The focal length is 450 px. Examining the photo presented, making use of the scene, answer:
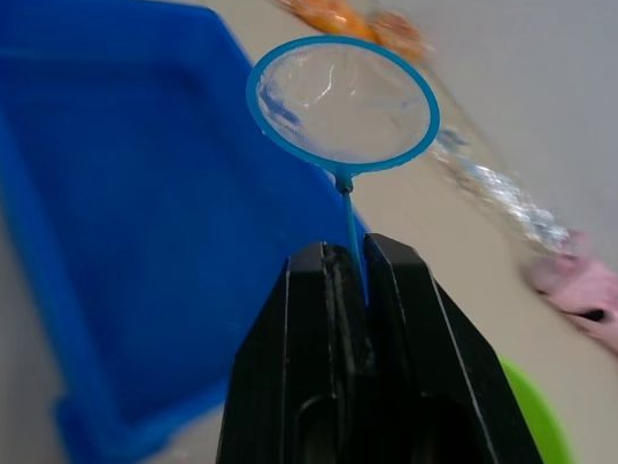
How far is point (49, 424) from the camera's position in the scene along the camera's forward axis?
0.198 meters

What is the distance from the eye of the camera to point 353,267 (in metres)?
0.078

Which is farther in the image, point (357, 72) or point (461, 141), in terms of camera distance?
point (461, 141)

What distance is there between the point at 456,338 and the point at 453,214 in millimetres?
459

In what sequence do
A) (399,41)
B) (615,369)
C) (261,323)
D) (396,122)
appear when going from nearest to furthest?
(261,323) < (396,122) < (615,369) < (399,41)

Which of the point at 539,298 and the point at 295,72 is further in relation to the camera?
the point at 539,298

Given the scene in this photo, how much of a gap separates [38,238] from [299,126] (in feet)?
0.385

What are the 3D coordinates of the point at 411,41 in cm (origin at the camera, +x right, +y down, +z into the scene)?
(15.5, -28.7, 66.5)

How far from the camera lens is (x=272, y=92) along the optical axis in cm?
16.6

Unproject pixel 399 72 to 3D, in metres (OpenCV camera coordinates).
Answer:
(0.036, -0.063, 0.176)

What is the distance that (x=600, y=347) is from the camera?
48.4 cm

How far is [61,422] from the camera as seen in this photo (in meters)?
0.199

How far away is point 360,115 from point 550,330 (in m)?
0.408

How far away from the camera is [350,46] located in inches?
6.98

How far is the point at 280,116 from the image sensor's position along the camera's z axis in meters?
0.163

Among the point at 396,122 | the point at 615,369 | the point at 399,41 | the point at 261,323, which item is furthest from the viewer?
the point at 399,41

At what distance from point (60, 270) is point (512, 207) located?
525 mm

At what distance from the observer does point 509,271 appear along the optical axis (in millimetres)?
488

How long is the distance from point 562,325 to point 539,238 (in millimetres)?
120

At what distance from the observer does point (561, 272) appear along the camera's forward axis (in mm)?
495

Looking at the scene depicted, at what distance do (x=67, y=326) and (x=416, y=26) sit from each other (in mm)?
746

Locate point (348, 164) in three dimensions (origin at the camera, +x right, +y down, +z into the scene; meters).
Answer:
(0.014, -0.023, 0.153)

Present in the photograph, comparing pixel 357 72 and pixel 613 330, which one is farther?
pixel 613 330
